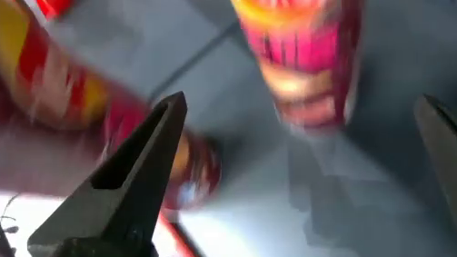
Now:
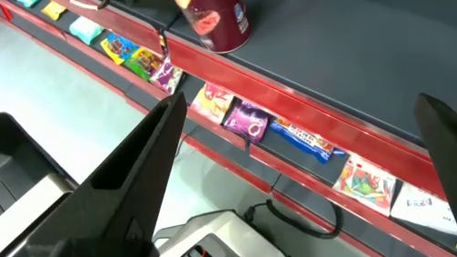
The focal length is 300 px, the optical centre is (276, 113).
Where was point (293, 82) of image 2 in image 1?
out of view
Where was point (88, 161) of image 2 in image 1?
hidden
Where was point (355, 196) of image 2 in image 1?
out of view
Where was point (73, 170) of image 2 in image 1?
hidden
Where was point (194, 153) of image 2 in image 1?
hidden
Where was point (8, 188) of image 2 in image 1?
out of view
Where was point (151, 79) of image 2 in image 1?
hidden
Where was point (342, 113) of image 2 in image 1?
out of view
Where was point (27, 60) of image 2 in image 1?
out of view
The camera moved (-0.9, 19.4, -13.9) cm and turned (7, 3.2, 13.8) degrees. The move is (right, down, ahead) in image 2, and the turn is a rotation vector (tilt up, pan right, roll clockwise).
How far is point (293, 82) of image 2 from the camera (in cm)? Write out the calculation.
Match in image 1: out of view, so can't triangulate
Depth by eye ≈ 31.1 cm
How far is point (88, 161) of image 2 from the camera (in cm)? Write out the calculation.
Match in image 1: hidden, so can't triangulate
Depth by eye ≈ 140.4 cm
